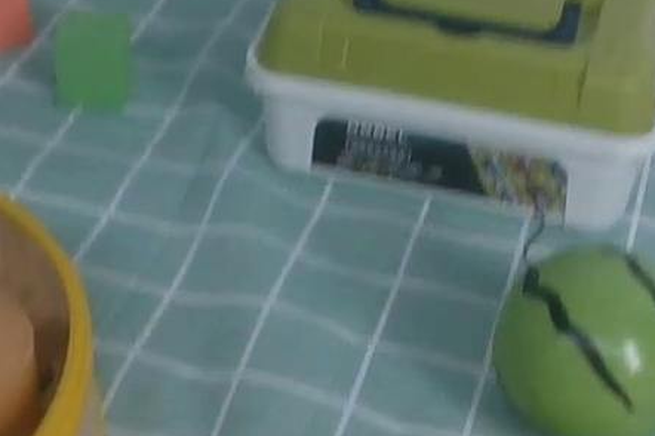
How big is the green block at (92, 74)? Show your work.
True size: about 5.0 cm
Edges: (91, 108), (94, 12)
Size in pixels = sqrt((94 - 91)^2 + (108 - 12)^2) = 96 px
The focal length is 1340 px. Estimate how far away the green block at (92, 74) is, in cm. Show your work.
Distance = focal length * true size / size in pixels = 1340 * 5.0 / 96 = 69.8 cm
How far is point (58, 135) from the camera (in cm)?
68.7
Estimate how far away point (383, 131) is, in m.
0.62
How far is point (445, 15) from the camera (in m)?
0.61
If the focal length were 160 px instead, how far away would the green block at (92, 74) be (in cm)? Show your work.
Distance = focal length * true size / size in pixels = 160 * 5.0 / 96 = 8.3 cm
